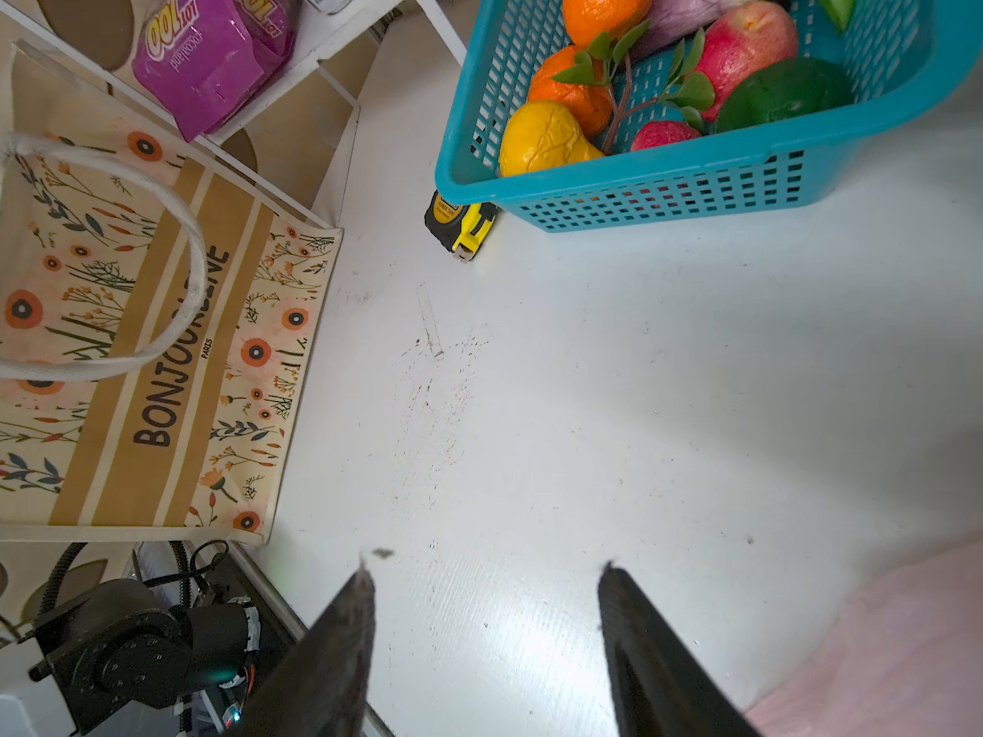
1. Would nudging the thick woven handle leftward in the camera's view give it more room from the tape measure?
yes
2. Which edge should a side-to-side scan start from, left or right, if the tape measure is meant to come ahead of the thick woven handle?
right
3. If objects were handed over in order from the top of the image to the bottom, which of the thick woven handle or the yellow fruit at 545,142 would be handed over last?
the thick woven handle
